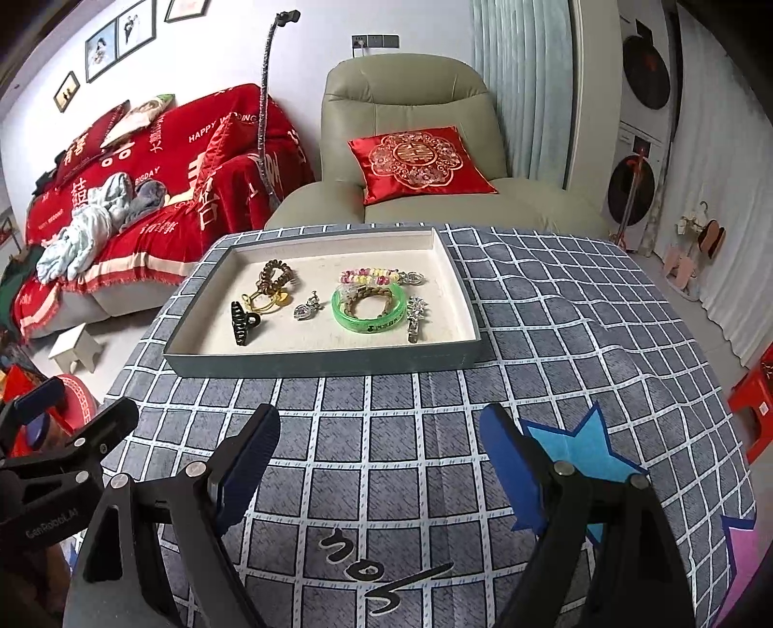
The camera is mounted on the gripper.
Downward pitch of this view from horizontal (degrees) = 41
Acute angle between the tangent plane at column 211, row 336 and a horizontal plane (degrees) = 1
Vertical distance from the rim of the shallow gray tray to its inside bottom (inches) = 1.2
